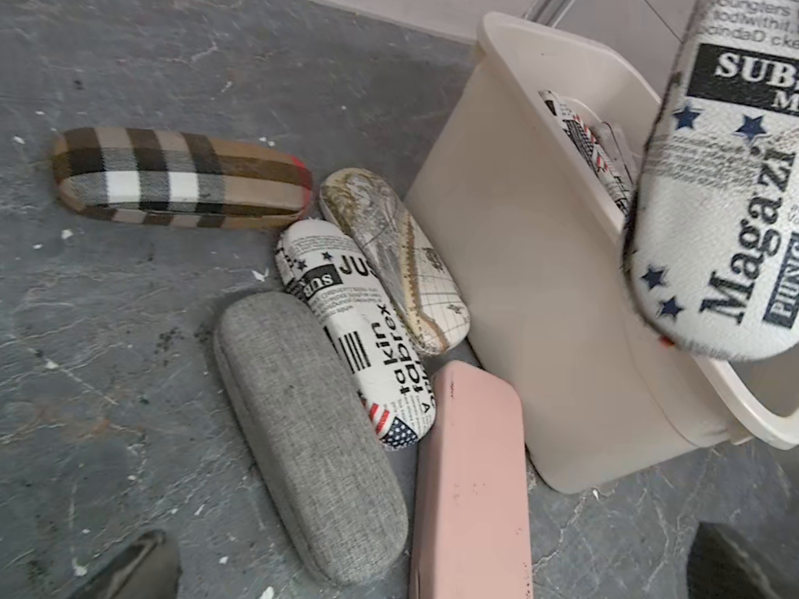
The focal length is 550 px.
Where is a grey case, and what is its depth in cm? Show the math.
Position in the image: (306, 425)
Opposite edges: (250, 296), (372, 578)
Size in pixels = √((372 − 250)² + (578 − 296)²) = 307 px
Physical size ≈ 15.9 cm
Depth = focal length × physical size / size in pixels = 550 × 15.9 / 307 = 28.5 cm
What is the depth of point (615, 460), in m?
0.359
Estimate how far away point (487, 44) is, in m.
0.368
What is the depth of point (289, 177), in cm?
39.1
